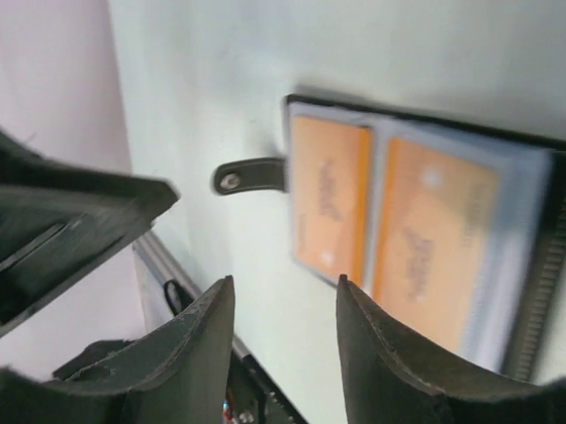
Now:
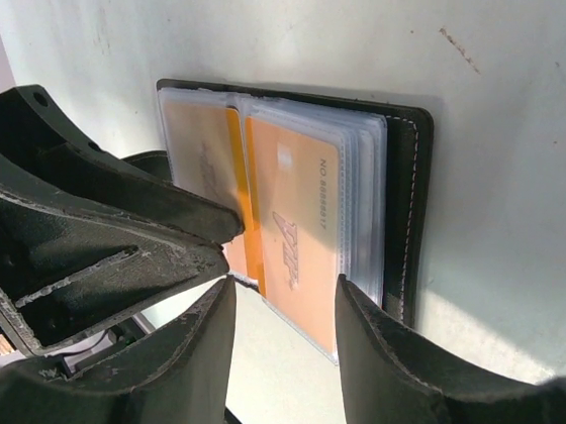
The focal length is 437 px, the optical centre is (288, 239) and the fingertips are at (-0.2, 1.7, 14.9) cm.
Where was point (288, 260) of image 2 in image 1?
[414, 274]
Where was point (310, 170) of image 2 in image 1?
[461, 192]
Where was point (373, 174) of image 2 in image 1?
[531, 200]
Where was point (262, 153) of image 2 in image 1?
[403, 173]
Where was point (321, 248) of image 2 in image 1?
[459, 265]
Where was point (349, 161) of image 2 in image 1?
[507, 186]
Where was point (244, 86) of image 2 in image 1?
[383, 108]
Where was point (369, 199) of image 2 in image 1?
[522, 222]
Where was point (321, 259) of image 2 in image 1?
[457, 275]
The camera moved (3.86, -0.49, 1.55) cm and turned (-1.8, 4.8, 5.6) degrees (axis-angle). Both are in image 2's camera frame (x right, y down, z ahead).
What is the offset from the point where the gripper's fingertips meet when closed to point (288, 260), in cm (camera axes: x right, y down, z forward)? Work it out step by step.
Match in image 1: (414, 274)
Lens distortion: small
Without the rotation = (414, 274) rotated by (1.8, -4.8, -5.6) degrees = (377, 249)
Shift in x = 377 − 288 = 89 px
Pixels from centre = 377 − 288 = 89 px
Depth = (focal length × move right − pixels from centre × move ahead) / shift = (437 × 3.86 − 89 × 1.55) / 89 = (1686.82 − 137.95) / 89 = 1548.87 / 89 = 17.4 cm
Right of the camera = (x − centre x) × depth / focal length = (288 − 288) × 17.4 / 437 = 0.0 cm
Down from the camera = (y − centre y) × depth / focal length = (260 − 239) × 17.4 / 437 = 0.8 cm
Offset = (right, down, depth) − fingertips = (0.0, 0.8, 17.4) − (-0.2, 1.7, 14.9) = (0.2, -0.9, 2.5) cm
Would closing now pinch that exact spot? no
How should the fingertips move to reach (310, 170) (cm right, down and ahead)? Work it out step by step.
Match in image 1: (461, 192)
Lens distortion: small
Without the rotation = (461, 192) rotated by (1.8, -4.8, -5.6) degrees = (415, 165)
Shift in x = 415 − 310 = 105 px
Pixels from centre = 415 − 288 = 127 px
Depth = (focal length × move right − pixels from centre × move ahead) / shift = (437 × 3.86 − 127 × 1.55) / 105 = (1686.82 − 196.85) / 105 = 1489.97 / 105 = 14.2 cm
Right of the camera = (x − centre x) × depth / focal length = (310 − 288) × 14.2 / 437 = 0.7 cm
Down from the camera = (y − centre y) × depth / focal length = (170 − 239) × 14.2 / 437 = -2.2 cm
Offset = (right, down, depth) − fingertips = (0.7, -2.2, 14.2) − (-0.2, 1.7, 14.9) = (0.9, -3.9, -0.7) cm
Would closing now pinch that exact spot? no
